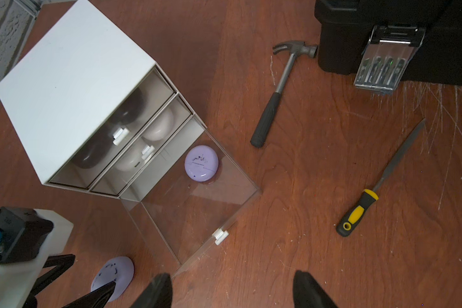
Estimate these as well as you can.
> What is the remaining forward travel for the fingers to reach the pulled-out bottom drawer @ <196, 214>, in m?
Approx. 0.184 m.
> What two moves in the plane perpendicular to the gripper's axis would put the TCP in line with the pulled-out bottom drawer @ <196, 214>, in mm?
You'd move 57 mm to the left and 111 mm down.
